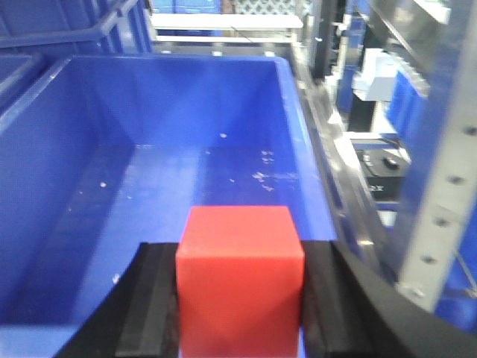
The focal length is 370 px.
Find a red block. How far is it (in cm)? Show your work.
Pixel: (240, 261)
Endpoints: (176, 281), (303, 281)
Span in pixels = 303 − 176 = 127 px
True span ≈ 3.3 cm
Depth = focal length × true span / span in pixels = 370 × 3.3 / 127 = 9.6 cm
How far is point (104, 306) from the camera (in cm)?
8.5
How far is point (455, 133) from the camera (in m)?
0.33
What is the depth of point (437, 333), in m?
0.07
